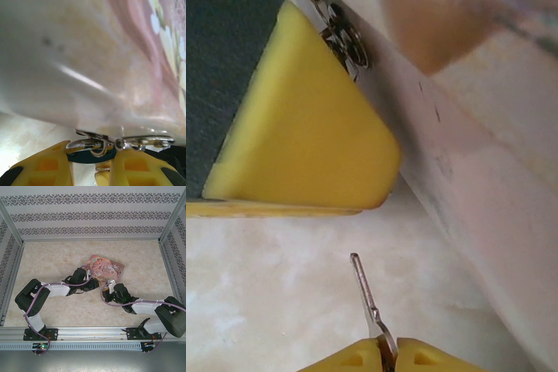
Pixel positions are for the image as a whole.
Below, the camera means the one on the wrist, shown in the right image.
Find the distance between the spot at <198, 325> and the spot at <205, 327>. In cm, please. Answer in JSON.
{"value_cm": 0.4}
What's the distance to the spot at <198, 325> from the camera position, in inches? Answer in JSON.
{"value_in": 6.7}
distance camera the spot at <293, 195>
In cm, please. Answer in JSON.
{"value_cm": 6.9}
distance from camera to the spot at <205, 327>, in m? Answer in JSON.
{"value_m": 0.169}
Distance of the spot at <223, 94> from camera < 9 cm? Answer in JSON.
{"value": true}
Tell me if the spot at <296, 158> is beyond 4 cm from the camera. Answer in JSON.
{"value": true}
